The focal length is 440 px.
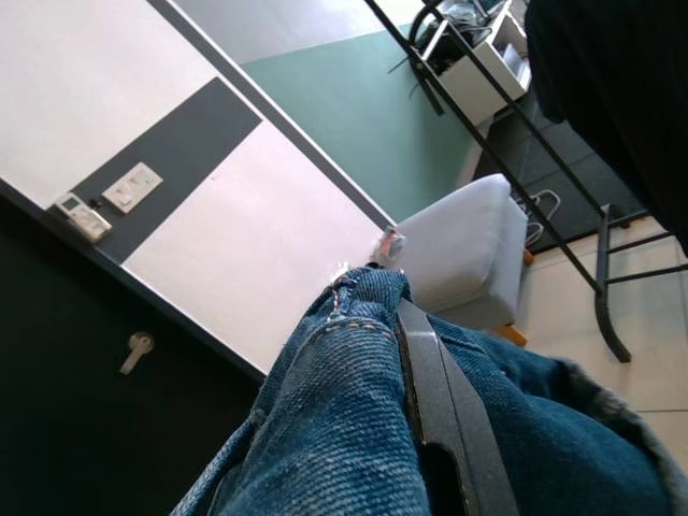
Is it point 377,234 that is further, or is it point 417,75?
point 377,234

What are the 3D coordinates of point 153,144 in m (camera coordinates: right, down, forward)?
(-0.550, -0.305, 1.264)

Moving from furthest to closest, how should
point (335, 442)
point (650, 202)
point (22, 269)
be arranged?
point (22, 269)
point (650, 202)
point (335, 442)

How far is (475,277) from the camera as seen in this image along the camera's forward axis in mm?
1082

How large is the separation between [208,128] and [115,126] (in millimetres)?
266

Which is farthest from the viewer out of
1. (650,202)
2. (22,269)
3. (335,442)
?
(22,269)

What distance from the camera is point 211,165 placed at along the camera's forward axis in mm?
1347

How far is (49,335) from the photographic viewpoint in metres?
1.05

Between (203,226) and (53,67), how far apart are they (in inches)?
22.33

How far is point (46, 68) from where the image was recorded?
1.16 meters

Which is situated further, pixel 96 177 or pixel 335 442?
pixel 96 177

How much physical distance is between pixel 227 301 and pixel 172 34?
875 mm

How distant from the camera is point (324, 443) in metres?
0.07

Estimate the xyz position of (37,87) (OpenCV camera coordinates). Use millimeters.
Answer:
(-792, -419, 1132)

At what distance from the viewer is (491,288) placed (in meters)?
1.10

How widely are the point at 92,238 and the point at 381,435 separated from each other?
3.861 feet

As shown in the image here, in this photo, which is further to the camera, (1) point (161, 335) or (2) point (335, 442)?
(1) point (161, 335)

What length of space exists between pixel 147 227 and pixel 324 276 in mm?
557

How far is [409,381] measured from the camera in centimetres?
7.8

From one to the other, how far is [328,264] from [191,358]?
0.52 metres

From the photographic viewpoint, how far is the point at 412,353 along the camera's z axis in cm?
8.3

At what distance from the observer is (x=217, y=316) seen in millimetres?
1220

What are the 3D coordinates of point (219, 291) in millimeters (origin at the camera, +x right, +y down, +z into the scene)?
(-351, 119, 1244)
